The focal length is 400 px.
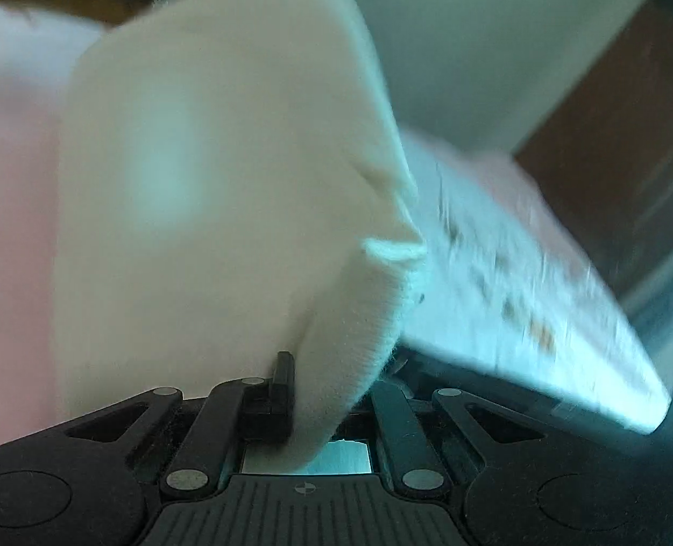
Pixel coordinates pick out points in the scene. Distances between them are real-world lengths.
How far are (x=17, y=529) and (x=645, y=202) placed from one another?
183.1 centimetres

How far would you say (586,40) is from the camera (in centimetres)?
137.4

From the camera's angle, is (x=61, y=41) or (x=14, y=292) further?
(x=61, y=41)

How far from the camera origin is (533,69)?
1.497m

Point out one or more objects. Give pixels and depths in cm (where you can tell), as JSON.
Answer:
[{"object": "cream-white small garment", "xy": [220, 165]}, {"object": "brown door", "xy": [629, 138], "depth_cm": 131.0}]

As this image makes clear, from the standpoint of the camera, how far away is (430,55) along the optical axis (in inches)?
50.85

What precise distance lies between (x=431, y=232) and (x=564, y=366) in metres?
0.243

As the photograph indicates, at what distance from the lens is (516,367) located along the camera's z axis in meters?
0.362

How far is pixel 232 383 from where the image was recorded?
0.100 metres

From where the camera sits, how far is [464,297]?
39.2 cm

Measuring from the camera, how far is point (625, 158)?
133.1 cm

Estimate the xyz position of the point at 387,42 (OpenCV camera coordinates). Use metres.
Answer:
(0.183, -0.776, 1.197)

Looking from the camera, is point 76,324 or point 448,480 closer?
point 448,480

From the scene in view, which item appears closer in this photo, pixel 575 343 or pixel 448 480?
pixel 448 480

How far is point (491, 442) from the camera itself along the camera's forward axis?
0.072 metres

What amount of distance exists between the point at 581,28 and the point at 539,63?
0.312m

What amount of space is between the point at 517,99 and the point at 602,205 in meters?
0.617

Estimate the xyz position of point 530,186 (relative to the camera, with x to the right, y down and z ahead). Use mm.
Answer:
(464, -203, 866)
